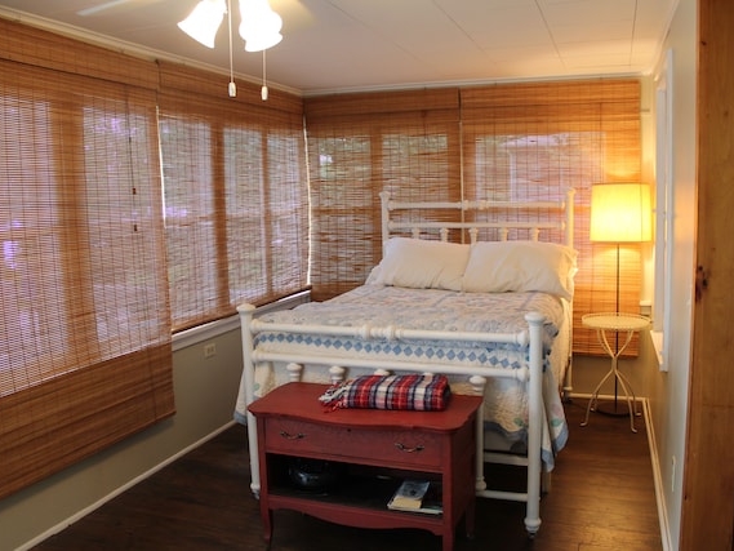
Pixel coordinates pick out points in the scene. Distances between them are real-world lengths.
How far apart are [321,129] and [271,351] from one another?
2.45 m

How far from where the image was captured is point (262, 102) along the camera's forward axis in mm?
4671

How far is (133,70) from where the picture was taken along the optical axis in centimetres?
347

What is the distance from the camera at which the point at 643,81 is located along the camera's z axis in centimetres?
455

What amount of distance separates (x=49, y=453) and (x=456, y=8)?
2.56 meters

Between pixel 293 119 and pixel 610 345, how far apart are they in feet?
8.99

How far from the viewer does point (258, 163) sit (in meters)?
4.69

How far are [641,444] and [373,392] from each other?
6.54ft

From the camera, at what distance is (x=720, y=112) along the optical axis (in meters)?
1.92

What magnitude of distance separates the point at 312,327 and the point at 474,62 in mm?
1999

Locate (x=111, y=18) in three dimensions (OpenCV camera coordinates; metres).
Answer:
(-1.08, -1.08, 2.96)

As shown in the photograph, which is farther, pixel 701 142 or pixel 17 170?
pixel 17 170

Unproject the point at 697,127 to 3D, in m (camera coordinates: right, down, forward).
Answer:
(0.92, -0.41, 1.97)

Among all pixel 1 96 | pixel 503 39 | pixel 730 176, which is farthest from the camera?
pixel 503 39

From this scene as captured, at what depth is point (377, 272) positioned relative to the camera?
466 cm

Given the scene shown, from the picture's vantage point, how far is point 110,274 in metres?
3.38

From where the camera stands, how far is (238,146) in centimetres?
445

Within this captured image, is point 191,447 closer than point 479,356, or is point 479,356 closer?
point 479,356

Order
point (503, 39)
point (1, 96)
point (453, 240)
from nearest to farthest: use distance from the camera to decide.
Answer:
point (1, 96), point (503, 39), point (453, 240)

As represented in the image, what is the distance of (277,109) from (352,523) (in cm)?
307

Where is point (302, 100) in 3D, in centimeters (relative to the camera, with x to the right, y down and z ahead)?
(-48, -131, 525)

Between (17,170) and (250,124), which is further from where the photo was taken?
(250,124)

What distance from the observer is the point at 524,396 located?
2.91 metres
